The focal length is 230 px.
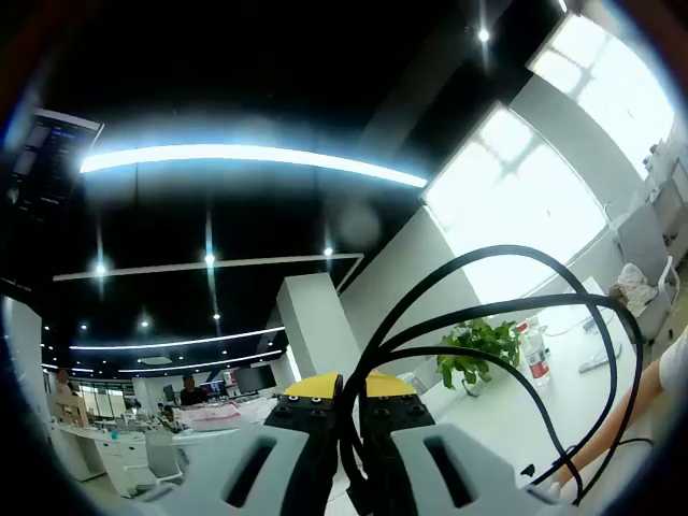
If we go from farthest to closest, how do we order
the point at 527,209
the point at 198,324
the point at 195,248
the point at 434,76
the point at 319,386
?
1. the point at 198,324
2. the point at 195,248
3. the point at 527,209
4. the point at 434,76
5. the point at 319,386

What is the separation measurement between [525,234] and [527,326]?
187.1 centimetres

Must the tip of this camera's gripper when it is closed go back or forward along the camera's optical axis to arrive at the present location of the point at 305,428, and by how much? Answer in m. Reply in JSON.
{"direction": "back", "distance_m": 0.067}

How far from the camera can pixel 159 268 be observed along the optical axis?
1996 mm

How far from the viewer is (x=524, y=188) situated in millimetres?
1765

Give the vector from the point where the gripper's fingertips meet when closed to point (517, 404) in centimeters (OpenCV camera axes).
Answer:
(50.4, 38.0, 31.5)

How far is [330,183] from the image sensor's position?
7.944 feet

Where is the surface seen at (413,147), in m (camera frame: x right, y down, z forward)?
(0.703, -1.296, 2.272)

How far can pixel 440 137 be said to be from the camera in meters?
2.210

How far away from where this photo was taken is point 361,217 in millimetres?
3074

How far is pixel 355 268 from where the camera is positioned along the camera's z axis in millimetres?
4187

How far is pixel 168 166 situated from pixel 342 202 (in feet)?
6.699

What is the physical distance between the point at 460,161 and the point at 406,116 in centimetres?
95.4

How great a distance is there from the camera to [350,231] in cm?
324.8

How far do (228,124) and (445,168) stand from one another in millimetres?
2490

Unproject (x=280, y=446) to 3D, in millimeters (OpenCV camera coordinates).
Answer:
(-20, 51, 45)

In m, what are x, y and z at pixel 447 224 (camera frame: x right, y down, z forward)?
(1.218, -0.479, 2.658)

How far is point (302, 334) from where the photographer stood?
112.26 inches

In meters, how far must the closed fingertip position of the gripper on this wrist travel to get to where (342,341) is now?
3.108

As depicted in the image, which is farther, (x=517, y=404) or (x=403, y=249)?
(x=403, y=249)

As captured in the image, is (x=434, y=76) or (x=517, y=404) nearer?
(x=517, y=404)

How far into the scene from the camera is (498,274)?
2116 millimetres

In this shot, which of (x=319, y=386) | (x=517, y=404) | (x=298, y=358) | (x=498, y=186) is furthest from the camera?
(x=298, y=358)

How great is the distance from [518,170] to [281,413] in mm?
2696

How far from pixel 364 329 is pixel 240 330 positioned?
2868mm

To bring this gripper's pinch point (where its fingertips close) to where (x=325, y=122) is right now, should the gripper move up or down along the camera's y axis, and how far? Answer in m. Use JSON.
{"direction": "up", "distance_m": 1.302}

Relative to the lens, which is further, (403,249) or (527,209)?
(403,249)
